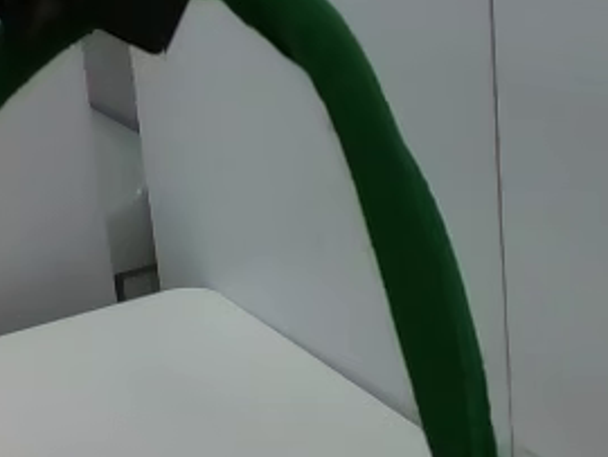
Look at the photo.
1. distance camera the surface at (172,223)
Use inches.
Close to 35 in.
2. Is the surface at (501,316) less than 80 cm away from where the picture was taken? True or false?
True.
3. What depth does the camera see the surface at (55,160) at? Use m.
About 0.89 m from the camera.
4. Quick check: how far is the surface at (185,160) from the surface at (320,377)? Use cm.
Around 19 cm.
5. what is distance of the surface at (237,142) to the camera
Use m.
The depth is 0.78 m.
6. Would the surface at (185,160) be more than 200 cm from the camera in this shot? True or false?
False.
